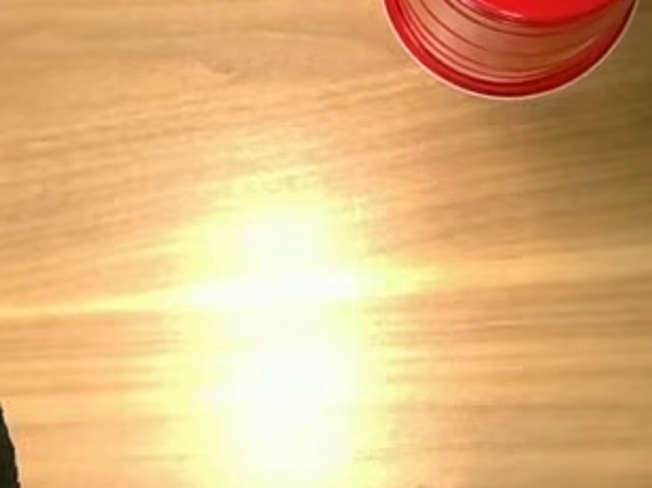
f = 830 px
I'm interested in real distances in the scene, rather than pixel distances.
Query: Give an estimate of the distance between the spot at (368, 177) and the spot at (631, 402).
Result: approximately 5.2 inches
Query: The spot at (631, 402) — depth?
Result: approximately 12.4 inches
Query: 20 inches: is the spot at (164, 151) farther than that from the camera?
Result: no
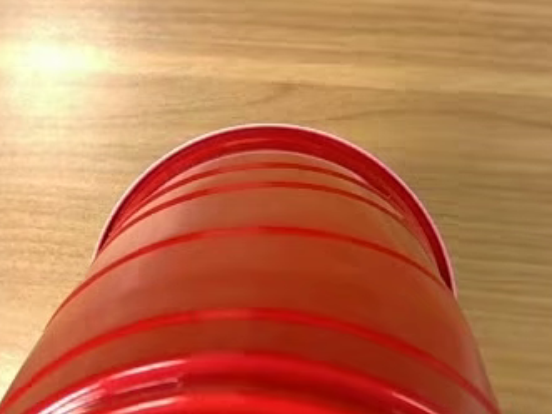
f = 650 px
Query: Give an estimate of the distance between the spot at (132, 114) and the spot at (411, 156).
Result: approximately 5.1 inches
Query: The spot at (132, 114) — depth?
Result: approximately 12.0 inches
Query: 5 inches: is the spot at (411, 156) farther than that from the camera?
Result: yes
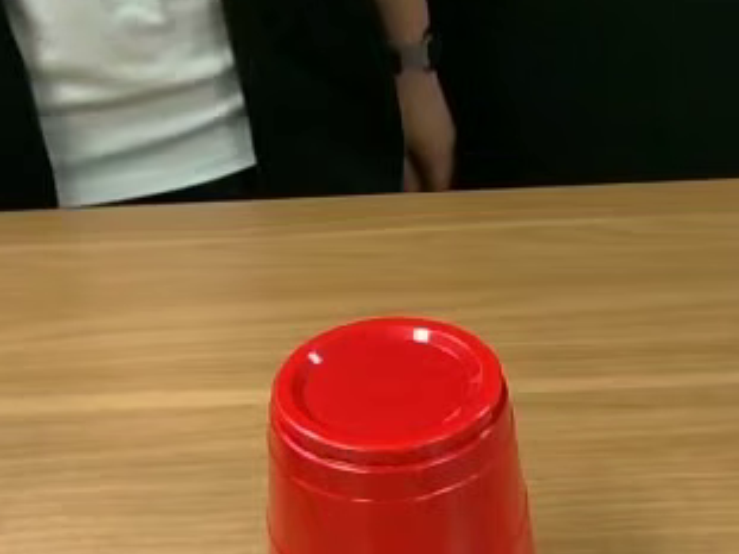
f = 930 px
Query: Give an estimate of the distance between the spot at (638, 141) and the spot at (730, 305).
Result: approximately 16.1 inches
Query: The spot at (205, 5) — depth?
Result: approximately 24.9 inches
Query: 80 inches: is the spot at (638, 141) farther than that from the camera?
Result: no
